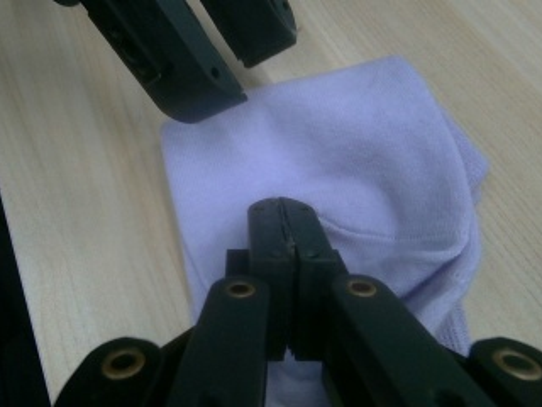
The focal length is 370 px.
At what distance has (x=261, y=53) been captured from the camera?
12.5 centimetres

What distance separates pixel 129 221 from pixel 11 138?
0.204 feet

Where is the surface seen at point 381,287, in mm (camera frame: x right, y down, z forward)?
(20, 15, 68)

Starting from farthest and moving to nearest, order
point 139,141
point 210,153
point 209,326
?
1. point 139,141
2. point 210,153
3. point 209,326

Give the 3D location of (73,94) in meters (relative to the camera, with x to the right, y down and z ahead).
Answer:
(-0.080, -0.044, 0.142)

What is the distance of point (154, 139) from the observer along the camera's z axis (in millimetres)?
135

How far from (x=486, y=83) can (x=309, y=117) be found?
0.080 meters

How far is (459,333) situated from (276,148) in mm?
70

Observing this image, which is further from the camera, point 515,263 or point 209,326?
point 515,263

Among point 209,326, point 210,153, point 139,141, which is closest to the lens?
point 209,326

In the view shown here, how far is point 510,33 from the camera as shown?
14.8 centimetres

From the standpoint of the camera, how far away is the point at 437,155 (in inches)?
3.83

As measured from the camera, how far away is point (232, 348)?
0.052 metres

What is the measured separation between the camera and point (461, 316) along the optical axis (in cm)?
11.2

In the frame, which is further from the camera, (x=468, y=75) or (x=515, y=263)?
(x=468, y=75)

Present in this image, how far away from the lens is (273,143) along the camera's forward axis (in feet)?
0.347

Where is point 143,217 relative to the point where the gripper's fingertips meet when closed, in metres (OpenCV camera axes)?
(-0.044, -0.002, 0.012)

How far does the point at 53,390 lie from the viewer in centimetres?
10.6

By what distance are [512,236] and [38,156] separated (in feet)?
0.547

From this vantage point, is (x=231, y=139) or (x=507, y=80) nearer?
(x=231, y=139)

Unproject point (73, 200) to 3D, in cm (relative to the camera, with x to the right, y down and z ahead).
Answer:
(-7.1, -0.1, 12.7)

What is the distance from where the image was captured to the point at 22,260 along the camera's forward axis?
0.391ft

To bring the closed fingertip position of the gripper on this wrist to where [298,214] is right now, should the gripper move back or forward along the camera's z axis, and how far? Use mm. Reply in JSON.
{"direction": "back", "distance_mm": 24}

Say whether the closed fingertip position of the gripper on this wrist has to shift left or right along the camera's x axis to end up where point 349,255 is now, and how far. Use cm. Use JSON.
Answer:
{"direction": "right", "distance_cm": 1.9}

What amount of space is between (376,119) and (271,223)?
0.138 feet

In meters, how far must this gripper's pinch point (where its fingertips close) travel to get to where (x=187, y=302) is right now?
0.036

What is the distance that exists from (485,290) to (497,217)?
0.024 metres
